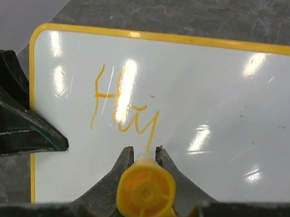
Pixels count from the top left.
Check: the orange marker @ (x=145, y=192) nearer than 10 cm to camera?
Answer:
Yes.
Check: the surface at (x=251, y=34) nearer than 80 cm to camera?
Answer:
Yes.
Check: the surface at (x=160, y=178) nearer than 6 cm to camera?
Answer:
No.
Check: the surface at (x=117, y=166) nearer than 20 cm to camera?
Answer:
Yes.
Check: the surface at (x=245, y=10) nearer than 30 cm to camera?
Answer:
No.
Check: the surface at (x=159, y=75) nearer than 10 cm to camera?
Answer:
No.
